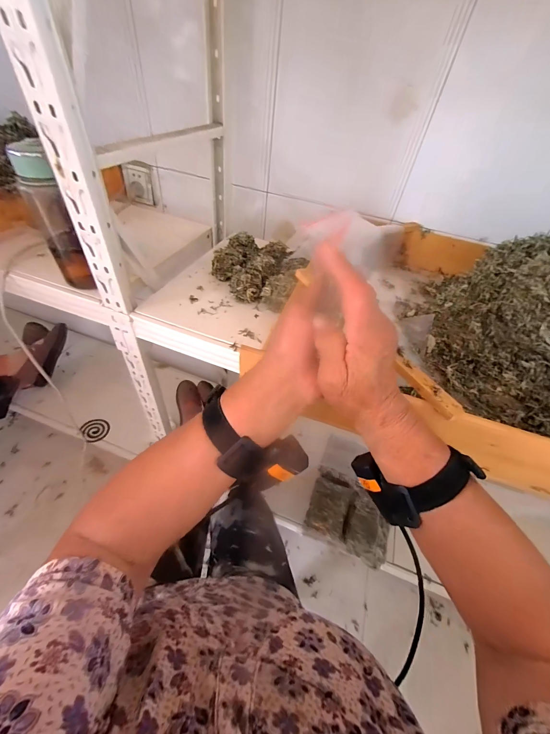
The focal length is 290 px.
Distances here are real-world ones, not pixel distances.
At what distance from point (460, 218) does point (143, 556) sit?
2.841ft

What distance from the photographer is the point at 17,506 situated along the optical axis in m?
0.91

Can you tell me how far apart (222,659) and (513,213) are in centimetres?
86.7

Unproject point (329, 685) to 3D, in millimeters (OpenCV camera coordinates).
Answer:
(42, 245, 223)

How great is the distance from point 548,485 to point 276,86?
770mm

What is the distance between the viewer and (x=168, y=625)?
9.52 inches

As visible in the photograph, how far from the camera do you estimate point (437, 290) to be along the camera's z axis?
23.88 inches

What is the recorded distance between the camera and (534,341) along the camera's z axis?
1.380 feet

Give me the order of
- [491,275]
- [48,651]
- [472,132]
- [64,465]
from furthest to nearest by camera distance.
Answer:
[64,465] → [472,132] → [491,275] → [48,651]

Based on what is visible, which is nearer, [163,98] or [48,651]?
[48,651]

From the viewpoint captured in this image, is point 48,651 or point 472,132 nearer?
point 48,651

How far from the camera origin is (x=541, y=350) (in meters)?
0.42

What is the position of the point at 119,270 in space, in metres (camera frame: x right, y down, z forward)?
(-0.226, -0.141, 0.421)

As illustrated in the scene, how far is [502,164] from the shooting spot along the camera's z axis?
1.963 ft

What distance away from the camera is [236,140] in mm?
594

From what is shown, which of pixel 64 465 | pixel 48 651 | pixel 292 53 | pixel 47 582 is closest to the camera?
pixel 48 651

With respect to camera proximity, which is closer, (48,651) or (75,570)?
(48,651)

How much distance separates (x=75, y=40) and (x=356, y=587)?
1.28 meters

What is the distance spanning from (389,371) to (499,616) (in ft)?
0.64

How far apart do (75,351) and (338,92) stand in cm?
113.0

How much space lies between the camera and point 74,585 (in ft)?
0.63

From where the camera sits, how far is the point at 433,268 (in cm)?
68.0

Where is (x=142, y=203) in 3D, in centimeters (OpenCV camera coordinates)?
(-34.6, -42.7, 75.4)
